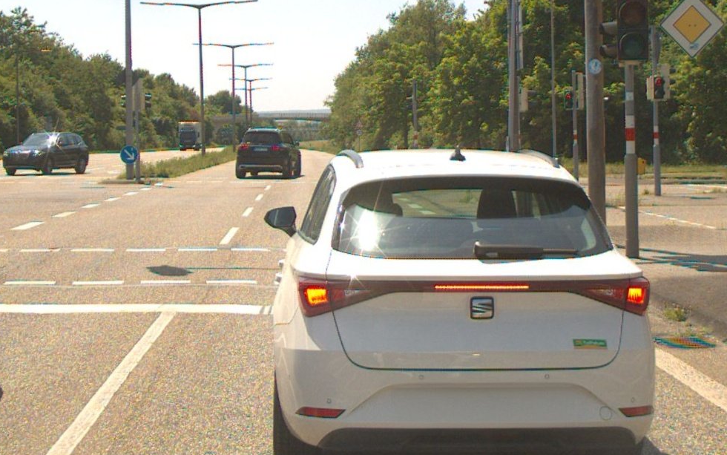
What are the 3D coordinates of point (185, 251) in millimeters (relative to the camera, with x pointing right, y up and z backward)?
(-2368, -307, -15971)

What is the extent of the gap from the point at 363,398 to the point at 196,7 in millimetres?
66320

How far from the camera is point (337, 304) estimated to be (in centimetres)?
491

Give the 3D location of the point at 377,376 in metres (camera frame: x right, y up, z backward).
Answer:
(0.05, -0.56, -4.77)

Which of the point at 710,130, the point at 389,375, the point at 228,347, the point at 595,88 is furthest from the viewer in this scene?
the point at 710,130

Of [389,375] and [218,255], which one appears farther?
[218,255]

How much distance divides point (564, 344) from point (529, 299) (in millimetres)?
217

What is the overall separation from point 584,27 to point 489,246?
59344 millimetres

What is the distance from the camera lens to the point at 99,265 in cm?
1436

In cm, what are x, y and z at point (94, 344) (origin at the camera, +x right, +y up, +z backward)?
(-202, -83, -902)

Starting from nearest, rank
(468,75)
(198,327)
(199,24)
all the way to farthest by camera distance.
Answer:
(198,327)
(468,75)
(199,24)

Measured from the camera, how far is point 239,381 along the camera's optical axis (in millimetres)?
7752

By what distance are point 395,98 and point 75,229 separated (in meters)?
55.5

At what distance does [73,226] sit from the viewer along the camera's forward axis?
20.3 meters

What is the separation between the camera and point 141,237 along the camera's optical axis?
1832 centimetres

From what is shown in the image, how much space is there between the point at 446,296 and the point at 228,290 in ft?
24.8

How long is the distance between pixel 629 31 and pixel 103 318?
25.9ft

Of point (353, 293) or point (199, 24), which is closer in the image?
point (353, 293)

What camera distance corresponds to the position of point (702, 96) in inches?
2199

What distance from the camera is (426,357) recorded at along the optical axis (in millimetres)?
4755

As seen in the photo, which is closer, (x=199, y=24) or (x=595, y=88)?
(x=595, y=88)

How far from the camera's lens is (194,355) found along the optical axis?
847 centimetres

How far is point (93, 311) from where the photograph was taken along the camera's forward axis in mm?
10711
